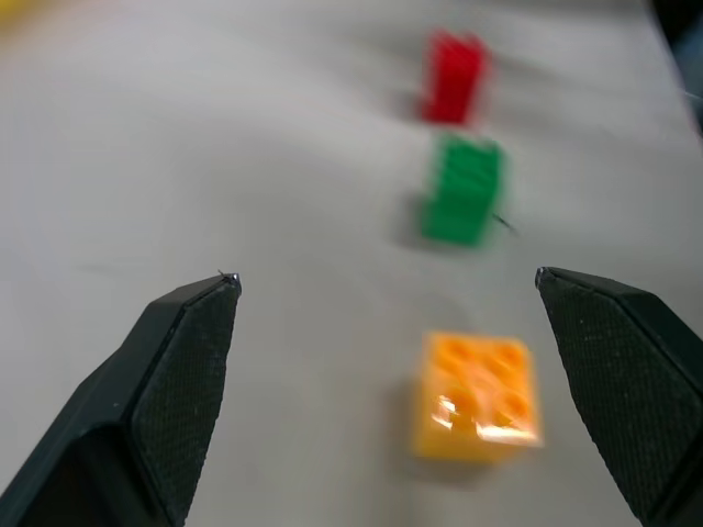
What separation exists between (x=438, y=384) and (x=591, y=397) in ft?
0.188

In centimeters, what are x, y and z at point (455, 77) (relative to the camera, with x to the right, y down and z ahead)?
(5.6, -10.2, 23.3)

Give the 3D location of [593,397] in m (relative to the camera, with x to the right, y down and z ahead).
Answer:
(0.045, 0.025, 0.080)

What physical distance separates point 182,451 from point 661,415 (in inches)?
2.88

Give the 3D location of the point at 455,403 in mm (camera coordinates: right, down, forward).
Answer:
(31, 42, 131)

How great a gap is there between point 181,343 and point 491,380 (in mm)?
100

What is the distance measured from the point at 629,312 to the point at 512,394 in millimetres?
69

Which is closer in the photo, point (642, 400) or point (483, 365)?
point (642, 400)

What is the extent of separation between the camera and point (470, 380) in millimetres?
135

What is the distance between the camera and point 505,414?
129mm

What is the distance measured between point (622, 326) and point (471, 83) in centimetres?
19.6

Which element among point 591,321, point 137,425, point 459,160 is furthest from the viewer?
point 459,160

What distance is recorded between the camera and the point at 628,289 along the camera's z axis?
0.078m

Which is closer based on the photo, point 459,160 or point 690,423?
point 690,423

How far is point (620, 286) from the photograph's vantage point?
0.266 ft

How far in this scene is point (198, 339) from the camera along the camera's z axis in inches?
2.99

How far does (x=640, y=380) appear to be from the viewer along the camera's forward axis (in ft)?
0.221

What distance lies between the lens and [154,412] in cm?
6.1

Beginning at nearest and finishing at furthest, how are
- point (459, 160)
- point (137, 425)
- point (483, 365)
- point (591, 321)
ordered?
point (137, 425), point (591, 321), point (483, 365), point (459, 160)

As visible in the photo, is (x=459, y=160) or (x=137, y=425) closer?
(x=137, y=425)

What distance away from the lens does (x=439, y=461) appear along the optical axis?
0.146 meters

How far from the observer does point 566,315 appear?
9.2cm

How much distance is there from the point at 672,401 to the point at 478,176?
0.464ft
